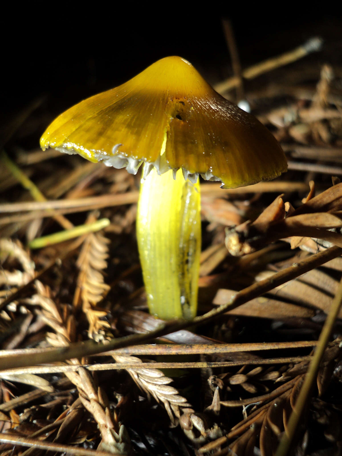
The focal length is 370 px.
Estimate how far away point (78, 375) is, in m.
0.052
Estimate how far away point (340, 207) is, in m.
0.048
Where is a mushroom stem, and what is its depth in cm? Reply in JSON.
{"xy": [169, 243], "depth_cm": 5.9}
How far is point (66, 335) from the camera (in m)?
0.057
